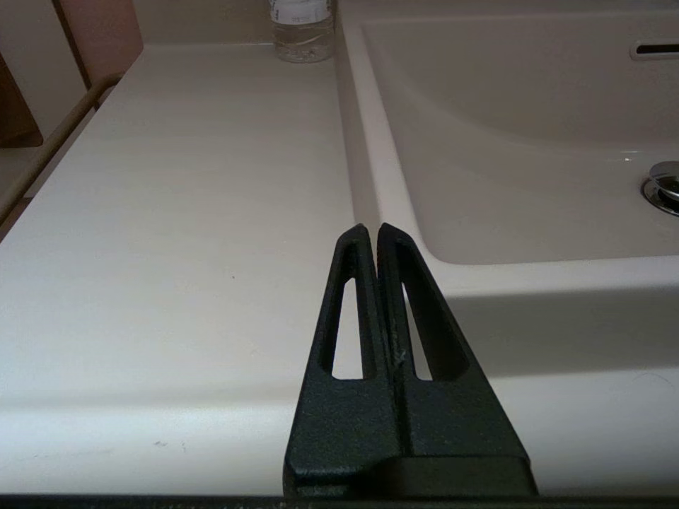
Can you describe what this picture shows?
A gripper with two slotted fingers is held over a pale countertop beside a white sink, with a clear container standing at the back.
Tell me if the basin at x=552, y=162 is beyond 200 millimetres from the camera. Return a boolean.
True
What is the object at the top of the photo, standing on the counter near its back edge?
A clear bottle with a white label.
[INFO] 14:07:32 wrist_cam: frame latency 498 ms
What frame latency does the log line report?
The log line reports a frame latency of 498 ms.
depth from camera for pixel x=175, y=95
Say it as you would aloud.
Four hundred seventy-nine millimetres.
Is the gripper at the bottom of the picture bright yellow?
No, it's black.
